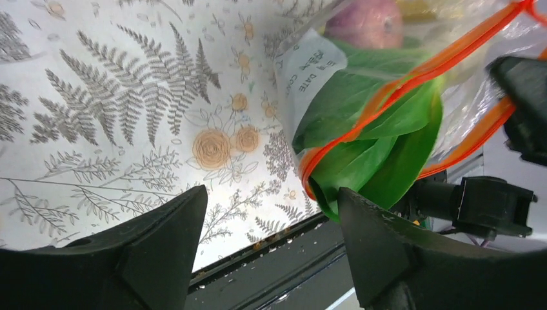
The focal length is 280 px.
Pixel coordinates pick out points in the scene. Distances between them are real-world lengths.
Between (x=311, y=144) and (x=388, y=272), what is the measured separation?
0.08m

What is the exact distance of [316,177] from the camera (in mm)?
152

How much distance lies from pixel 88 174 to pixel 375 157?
21.4 cm

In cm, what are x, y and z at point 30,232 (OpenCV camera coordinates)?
(-17.7, 5.4, 19.9)

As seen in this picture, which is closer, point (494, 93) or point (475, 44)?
point (475, 44)

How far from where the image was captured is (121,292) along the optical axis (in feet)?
0.23

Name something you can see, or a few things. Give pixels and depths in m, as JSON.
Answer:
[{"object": "cabbage leaf", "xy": [367, 148], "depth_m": 0.160}, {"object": "black table rail", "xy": [303, 258], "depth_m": 0.352}, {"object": "zipper", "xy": [400, 84], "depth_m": 0.136}]

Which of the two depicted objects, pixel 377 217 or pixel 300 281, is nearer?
pixel 377 217

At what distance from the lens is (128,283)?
0.07 m

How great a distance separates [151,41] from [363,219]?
0.23 m

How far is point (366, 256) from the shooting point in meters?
0.10

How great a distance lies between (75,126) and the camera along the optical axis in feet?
0.69

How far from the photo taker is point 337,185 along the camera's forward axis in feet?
0.51

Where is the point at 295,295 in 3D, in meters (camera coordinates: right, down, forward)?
(0.026, 0.172, 0.345)

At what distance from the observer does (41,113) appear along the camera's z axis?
199mm

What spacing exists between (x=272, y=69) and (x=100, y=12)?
16.6cm

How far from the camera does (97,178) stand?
8.67 inches

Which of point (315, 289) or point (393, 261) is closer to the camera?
point (393, 261)
